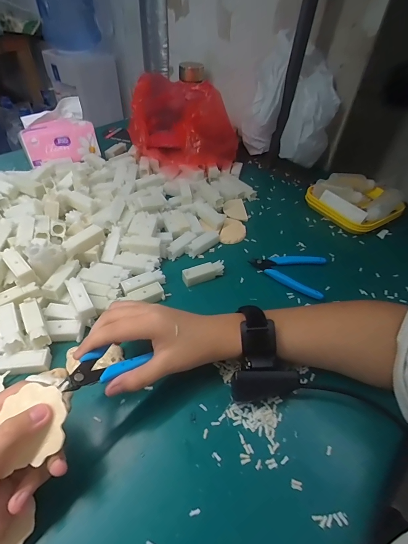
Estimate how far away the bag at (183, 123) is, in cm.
63.4
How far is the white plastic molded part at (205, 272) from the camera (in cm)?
44.6
